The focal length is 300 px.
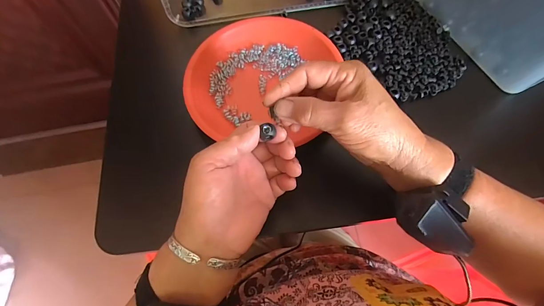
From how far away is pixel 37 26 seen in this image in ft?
2.626

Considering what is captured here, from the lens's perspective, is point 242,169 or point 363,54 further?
point 363,54

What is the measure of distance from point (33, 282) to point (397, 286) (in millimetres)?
1395

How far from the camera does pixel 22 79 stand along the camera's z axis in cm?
102.4

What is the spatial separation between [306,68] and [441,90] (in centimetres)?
22.2

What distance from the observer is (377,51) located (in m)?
0.393

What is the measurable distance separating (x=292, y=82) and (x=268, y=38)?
0.191m

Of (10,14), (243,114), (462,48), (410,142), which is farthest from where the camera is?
(10,14)

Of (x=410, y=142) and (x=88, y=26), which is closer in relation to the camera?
(x=410, y=142)

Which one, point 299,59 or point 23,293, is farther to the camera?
point 23,293

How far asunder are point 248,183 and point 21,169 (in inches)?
53.52

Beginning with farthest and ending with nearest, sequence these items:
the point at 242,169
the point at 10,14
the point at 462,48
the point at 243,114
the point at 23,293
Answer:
the point at 23,293, the point at 10,14, the point at 462,48, the point at 243,114, the point at 242,169

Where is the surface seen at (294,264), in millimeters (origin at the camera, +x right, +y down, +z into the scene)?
(26, 133, 355)

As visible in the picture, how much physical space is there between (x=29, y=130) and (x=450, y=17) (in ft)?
5.182

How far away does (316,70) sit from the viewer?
24.0cm

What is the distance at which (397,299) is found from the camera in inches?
8.42

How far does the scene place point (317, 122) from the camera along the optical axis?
230 mm

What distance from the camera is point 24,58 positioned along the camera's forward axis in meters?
0.928

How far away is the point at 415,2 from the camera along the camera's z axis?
1.391 ft

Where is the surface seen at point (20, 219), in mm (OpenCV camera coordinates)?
(-969, 258, 1142)

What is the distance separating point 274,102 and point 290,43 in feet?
0.608

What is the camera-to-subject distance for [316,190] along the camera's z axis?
400 millimetres

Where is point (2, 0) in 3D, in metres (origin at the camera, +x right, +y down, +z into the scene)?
(-0.644, -0.363, 0.708)
